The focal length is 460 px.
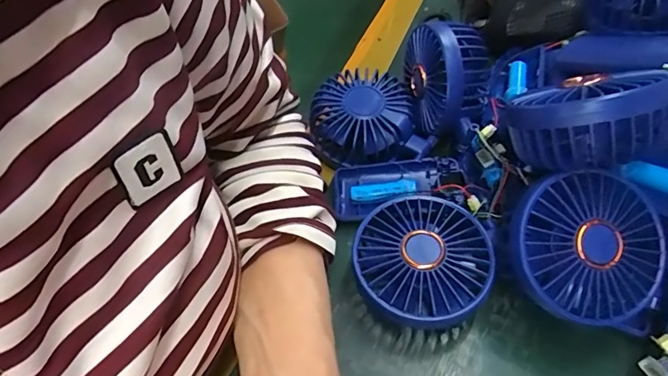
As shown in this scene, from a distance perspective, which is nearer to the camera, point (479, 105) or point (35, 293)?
point (35, 293)

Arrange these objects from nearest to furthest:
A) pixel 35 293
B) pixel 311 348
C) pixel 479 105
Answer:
pixel 35 293 < pixel 311 348 < pixel 479 105

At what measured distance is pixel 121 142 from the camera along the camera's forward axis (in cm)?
16.0

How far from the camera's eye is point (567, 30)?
1.280 feet

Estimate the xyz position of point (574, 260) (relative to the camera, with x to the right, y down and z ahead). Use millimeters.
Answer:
(132, 40, 254)

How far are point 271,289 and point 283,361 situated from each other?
0.134 feet

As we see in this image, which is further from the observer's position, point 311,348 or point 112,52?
point 311,348

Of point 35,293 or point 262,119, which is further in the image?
point 262,119

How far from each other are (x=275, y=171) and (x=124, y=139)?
13.3cm

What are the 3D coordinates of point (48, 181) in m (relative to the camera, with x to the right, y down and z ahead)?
(-0.088, -0.002, 0.142)

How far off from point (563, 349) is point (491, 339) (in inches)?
1.68

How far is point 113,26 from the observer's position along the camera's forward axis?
0.517ft

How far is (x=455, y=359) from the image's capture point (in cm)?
28.7

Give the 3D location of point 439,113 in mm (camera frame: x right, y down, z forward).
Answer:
(81, -57, 356)

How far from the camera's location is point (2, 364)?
0.15 meters

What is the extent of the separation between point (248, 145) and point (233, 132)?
1.8cm

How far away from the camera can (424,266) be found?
279mm

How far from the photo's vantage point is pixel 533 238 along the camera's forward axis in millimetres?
253

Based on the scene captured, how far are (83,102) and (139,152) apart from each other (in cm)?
2.6

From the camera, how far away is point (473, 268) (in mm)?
280

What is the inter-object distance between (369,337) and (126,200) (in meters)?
0.19

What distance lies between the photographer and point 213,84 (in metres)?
0.24

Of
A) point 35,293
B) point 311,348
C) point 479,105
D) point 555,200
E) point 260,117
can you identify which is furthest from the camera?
point 479,105
